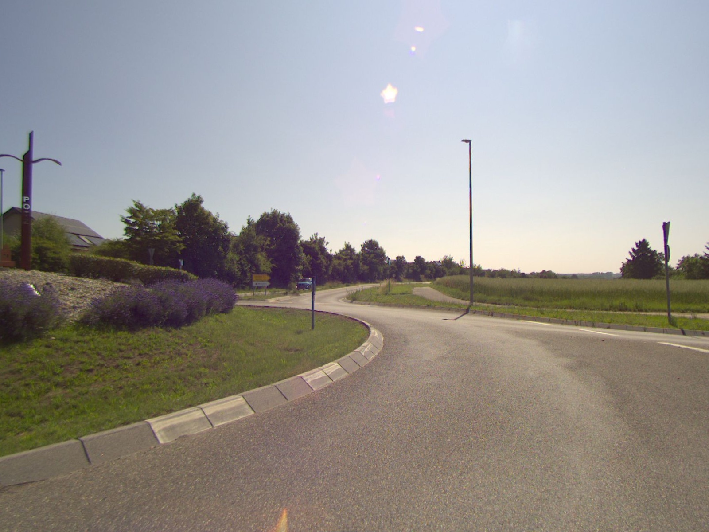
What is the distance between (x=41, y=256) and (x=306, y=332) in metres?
31.9

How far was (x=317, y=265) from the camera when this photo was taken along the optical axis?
76.6 metres

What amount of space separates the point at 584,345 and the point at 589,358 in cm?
173

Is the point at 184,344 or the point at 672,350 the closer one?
the point at 184,344

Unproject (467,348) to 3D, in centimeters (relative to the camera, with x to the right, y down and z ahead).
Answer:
(216, 153, 838)

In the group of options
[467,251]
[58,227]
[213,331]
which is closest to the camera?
[213,331]

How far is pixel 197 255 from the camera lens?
40892mm

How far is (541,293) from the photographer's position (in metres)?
27.5

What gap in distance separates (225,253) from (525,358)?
3925cm

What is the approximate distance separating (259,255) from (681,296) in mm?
42838

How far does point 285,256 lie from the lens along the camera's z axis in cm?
6051

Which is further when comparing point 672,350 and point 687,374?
point 672,350

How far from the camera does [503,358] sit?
25.7 feet

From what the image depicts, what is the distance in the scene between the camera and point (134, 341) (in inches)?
272

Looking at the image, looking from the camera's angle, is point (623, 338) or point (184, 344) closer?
point (184, 344)

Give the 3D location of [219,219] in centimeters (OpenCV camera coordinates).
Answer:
(-1324, -437, 4269)

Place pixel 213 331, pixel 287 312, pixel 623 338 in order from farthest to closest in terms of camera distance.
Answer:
pixel 287 312 → pixel 623 338 → pixel 213 331

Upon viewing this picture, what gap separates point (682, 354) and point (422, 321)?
22.2 feet

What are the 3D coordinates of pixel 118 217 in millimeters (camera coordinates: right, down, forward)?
(-20140, -4011, 37026)

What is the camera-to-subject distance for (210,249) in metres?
41.9

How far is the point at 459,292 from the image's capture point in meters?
31.3

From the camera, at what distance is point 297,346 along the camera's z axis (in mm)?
9076

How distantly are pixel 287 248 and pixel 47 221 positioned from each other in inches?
1138
